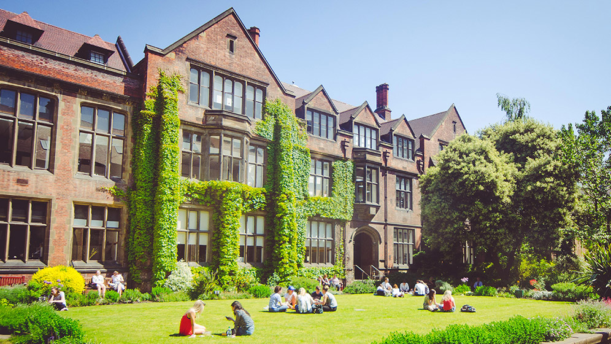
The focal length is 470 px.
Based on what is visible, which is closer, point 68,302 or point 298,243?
point 68,302

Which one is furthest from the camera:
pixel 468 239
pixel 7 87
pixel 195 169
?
pixel 468 239

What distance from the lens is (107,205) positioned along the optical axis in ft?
69.8

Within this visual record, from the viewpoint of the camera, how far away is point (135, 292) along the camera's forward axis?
19.7 metres

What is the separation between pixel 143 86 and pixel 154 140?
2.69 metres

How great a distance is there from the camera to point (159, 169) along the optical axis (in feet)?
72.8

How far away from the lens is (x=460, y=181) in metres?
29.9

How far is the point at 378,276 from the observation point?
105 feet

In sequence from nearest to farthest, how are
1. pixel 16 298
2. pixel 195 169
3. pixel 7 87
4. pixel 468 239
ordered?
pixel 16 298, pixel 7 87, pixel 195 169, pixel 468 239

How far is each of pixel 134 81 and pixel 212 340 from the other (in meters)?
15.5

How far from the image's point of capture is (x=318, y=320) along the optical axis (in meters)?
14.8

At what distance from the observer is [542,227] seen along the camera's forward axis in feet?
95.6

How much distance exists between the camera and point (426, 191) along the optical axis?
3250 centimetres

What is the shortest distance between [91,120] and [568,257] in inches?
1171

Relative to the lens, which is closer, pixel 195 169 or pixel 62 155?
pixel 62 155

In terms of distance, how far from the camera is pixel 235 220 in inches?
949

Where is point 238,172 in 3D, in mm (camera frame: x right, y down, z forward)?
(-3520, 16, 24922)

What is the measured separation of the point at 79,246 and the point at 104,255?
114 centimetres

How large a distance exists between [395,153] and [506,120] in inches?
626

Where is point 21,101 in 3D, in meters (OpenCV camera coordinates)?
(-11.86, -2.96, 19.70)

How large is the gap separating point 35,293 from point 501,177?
2508cm

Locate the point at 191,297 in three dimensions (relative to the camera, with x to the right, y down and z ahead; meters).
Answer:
(-5.20, 5.70, 21.42)

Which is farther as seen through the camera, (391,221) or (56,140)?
(391,221)
